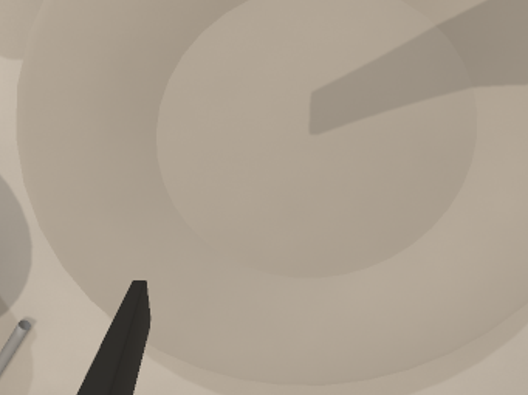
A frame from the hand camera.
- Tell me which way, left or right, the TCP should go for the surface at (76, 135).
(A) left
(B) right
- A
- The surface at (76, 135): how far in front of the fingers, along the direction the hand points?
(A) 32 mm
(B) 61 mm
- B
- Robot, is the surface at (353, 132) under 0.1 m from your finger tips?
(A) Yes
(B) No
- A
